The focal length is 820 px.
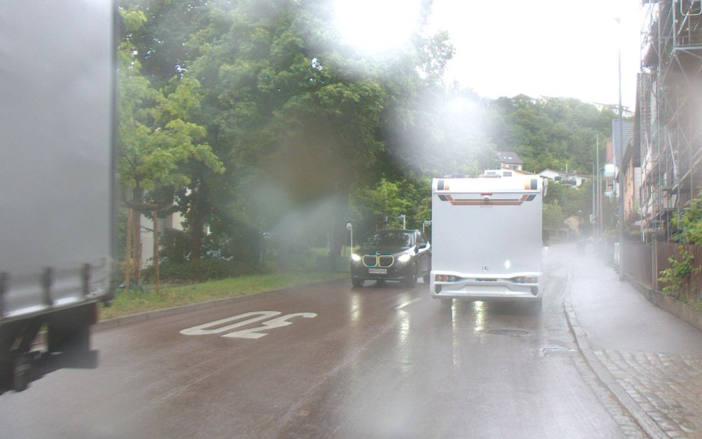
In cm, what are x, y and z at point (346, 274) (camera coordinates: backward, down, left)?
(-2760, 176, 15)

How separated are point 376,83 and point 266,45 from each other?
11.7ft

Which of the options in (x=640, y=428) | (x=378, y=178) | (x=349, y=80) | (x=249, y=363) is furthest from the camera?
(x=378, y=178)

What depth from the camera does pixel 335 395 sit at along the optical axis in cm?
783

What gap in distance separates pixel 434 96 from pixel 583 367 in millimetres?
22682

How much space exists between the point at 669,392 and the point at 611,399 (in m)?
0.80

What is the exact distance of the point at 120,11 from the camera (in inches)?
243

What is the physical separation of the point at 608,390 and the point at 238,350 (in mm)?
5001

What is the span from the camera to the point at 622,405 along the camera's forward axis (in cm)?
744

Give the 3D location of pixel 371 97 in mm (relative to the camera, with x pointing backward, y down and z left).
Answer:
(-22989, -3258, -577)

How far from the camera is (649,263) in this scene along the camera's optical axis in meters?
19.0

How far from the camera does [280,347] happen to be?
11.2 m

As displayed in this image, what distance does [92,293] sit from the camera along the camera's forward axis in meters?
5.70

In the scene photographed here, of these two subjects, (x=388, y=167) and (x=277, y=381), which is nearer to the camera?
(x=277, y=381)

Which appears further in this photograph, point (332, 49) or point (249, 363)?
point (332, 49)

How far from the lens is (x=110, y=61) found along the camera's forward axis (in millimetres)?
5944

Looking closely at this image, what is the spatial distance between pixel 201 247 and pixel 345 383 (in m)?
25.3

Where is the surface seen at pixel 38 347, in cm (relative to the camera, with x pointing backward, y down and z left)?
(-530, 77, 198)

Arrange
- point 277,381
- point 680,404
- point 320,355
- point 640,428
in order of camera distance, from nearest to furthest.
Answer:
point 640,428
point 680,404
point 277,381
point 320,355

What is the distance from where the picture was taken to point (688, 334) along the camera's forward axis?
1170 centimetres

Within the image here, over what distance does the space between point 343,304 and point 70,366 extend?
12.2 meters

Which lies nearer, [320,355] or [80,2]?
[80,2]

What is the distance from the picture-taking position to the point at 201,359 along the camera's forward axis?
10.1 metres
